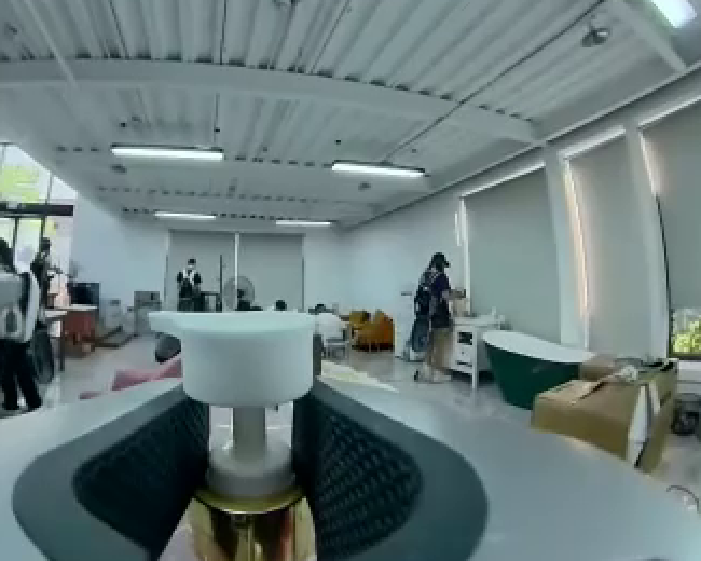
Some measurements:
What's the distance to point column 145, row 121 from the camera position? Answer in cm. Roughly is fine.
253 cm
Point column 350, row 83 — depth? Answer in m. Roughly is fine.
2.36 m
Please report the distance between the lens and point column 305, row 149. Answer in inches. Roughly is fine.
144 in
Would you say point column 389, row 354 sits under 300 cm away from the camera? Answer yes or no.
No
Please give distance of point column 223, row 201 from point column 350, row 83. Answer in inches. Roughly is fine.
131 in
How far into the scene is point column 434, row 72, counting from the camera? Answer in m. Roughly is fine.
2.33 m
